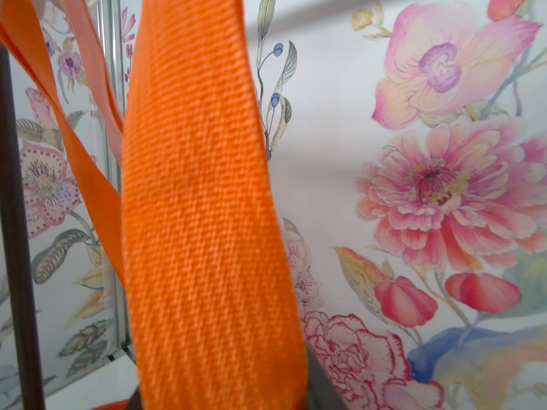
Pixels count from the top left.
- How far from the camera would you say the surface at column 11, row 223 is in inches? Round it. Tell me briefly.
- It's 7 in away.
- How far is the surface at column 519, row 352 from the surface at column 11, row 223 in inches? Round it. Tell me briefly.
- Just about 15 in.
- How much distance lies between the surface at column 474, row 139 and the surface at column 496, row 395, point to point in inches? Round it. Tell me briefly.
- approx 7 in
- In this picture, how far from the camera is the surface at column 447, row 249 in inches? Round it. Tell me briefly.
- Looks like 9 in.
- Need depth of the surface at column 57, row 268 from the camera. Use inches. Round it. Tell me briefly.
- The camera is 17 in from the surface at column 57, row 268.
